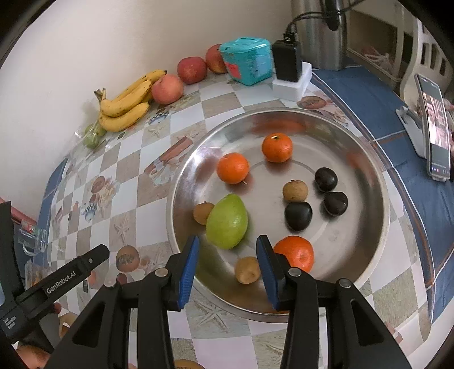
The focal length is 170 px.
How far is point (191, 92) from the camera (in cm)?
33.6
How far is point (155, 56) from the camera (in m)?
0.33
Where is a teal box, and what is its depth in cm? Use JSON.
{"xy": [246, 56], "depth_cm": 22.9}
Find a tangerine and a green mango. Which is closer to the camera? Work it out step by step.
Tangerine: at (276, 145), depth: about 18.0 cm
Green mango: at (227, 219), depth: about 15.5 cm
Comparison: 15.5 < 18.0
Answer: green mango
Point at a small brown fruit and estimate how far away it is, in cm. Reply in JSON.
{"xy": [295, 190], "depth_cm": 15.7}
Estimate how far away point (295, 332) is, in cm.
4.0
